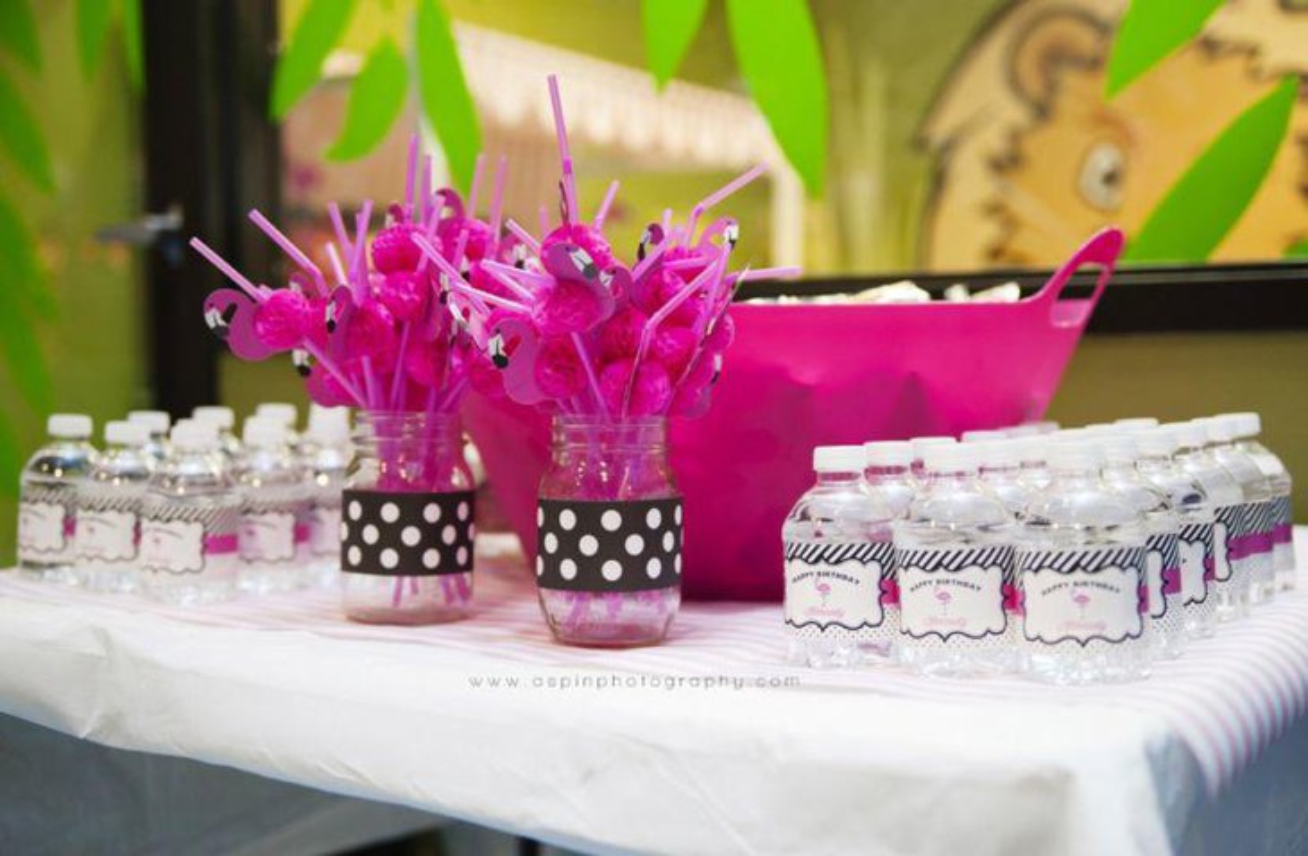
Across, is the glass mason jar near <610, 532> bigger than 0.05 metres? Return a boolean.
Answer:
True
Report the point-to-point distance between the pink bucket handle near <1083, 256> and the glass mason jar near <610, 532>. Answer in m. Round it.
Answer:
0.4 metres
Before the grasp: does the black polka dot ribbon near <608, 545> fit within a 0.02 metres grip aperture? Return a boolean.
Answer:
False
Along whichever side is longest, how long is the pink plastic tub? Answer in m. Round it.
Answer:
0.4 metres
Please check if the clear plastic water bottle near <1083, 577>'s width goes beyond 0.029 metres. Return a boolean.
Answer:
True
